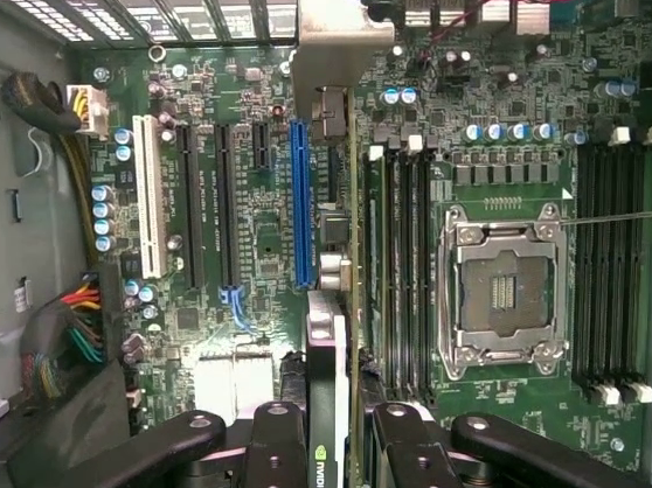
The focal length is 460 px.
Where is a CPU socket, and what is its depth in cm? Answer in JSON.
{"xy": [500, 269], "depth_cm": 26.4}
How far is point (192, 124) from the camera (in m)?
0.249
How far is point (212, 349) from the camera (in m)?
0.264
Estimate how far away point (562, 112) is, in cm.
25.9
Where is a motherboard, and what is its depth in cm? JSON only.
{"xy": [485, 131], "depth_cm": 25.6}
